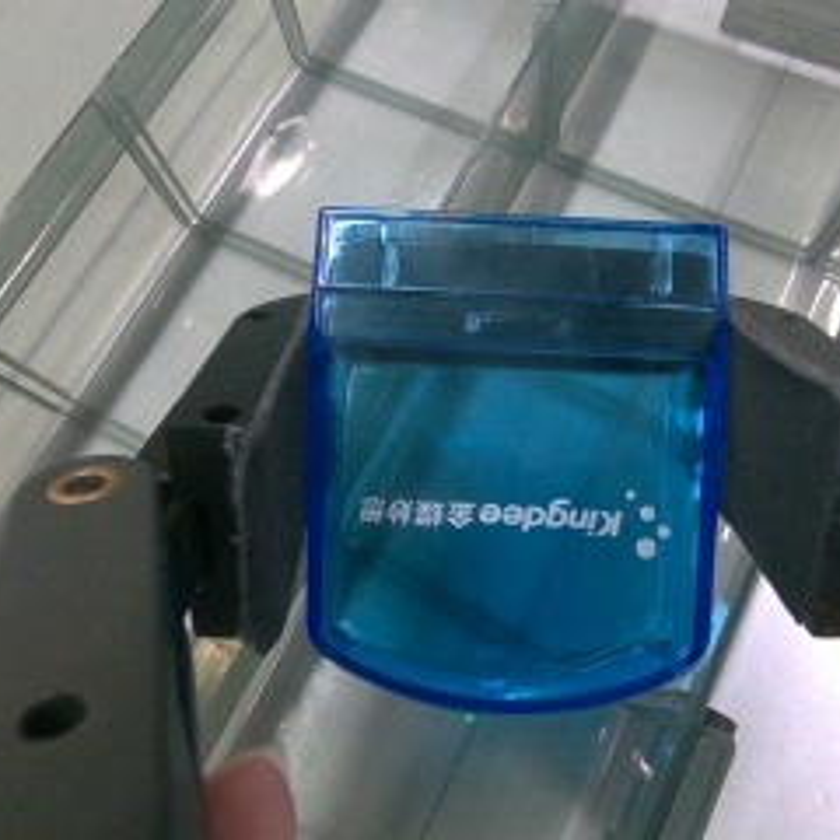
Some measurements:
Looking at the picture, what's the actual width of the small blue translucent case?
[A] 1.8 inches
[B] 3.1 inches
[A]

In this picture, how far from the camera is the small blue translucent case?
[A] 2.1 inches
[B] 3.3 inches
[B]

